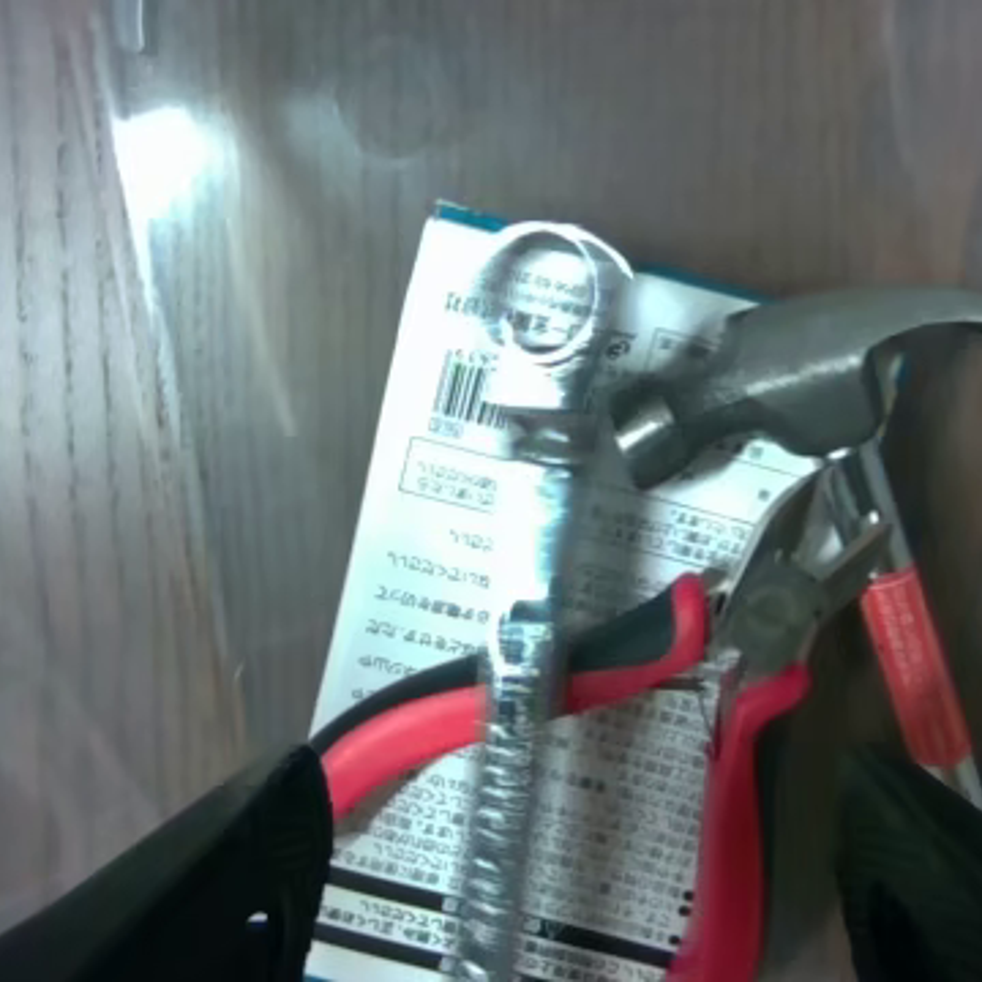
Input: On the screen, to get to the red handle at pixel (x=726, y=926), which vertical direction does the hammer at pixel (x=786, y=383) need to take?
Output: Down.
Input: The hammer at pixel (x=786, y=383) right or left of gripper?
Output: Right.
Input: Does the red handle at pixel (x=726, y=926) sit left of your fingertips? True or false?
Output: False.
